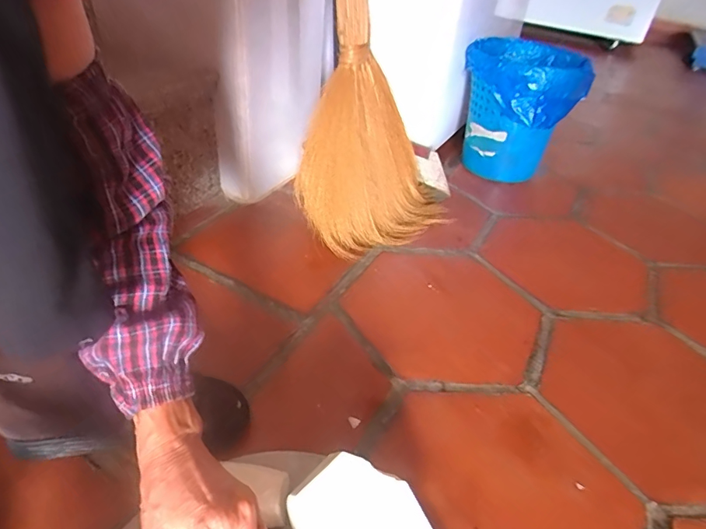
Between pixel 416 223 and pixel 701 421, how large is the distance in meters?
0.466

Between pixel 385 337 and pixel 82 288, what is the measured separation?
393 mm

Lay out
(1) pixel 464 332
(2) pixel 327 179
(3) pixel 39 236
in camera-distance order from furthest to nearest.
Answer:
1. (2) pixel 327 179
2. (1) pixel 464 332
3. (3) pixel 39 236

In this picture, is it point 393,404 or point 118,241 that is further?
point 393,404

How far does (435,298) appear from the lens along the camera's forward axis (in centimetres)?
65.1

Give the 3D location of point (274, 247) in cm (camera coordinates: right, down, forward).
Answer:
(-13.0, -2.8, 73.1)

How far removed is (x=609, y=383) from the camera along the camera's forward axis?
530mm

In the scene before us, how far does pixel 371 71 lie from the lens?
2.261ft

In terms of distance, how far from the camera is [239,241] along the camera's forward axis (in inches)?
29.07

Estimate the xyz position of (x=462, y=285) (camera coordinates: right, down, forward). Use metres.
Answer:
(0.167, 0.031, 0.677)

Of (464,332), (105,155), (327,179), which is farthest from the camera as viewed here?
(327,179)

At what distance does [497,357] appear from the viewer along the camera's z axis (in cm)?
56.5

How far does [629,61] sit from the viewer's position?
1600 millimetres

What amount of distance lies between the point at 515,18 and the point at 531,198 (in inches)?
33.73

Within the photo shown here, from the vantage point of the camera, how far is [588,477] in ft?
1.482

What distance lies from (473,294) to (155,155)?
48.0cm

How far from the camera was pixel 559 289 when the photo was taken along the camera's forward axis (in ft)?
2.427

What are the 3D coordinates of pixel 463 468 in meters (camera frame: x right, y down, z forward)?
(0.112, 0.207, 0.449)

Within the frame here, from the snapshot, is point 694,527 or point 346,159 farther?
point 346,159

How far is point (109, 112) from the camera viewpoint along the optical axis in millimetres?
285

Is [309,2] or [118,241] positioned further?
[309,2]

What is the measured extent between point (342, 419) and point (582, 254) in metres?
0.537

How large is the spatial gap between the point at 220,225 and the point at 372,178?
27.3cm
